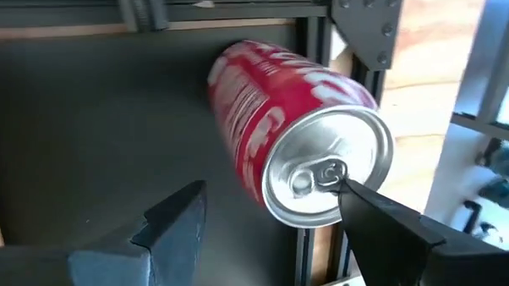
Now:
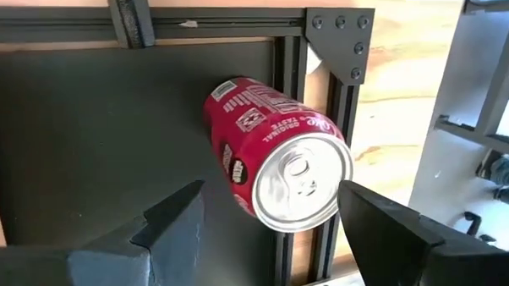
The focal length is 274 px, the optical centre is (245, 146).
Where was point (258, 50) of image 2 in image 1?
[279, 33]
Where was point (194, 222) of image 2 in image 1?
on the gripper
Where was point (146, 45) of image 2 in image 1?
[158, 28]
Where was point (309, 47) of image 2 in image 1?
[334, 30]
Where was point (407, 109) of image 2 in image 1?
[431, 96]
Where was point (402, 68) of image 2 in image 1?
[426, 52]
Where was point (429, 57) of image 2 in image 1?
[454, 39]
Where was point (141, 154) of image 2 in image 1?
[152, 152]
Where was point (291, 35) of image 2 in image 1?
[315, 15]
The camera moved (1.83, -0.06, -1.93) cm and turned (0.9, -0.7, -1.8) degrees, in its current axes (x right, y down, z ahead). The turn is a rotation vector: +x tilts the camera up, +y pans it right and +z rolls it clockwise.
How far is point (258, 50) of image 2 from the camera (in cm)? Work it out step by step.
Match in image 1: (279, 33)
Lens distortion: small
With the camera's turn undone = (279, 33) rotated by (-0.9, 0.7, 1.8) degrees = (286, 39)
Shift in x = 286 − 258 = 28 px
Pixels from centre = 286 − 245 = 41 px
Depth = (focal length × move right − pixels from centre × move ahead) / shift = (274 × 1.83 − 41 × (-1.93)) / 28 = (501.42 − (-79.13)) / 28 = 580.55 / 28 = 20.7 cm
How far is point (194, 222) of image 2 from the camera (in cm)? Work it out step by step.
Match in image 1: it moves with the camera, so can't triangulate
Depth ≈ 9.0 cm
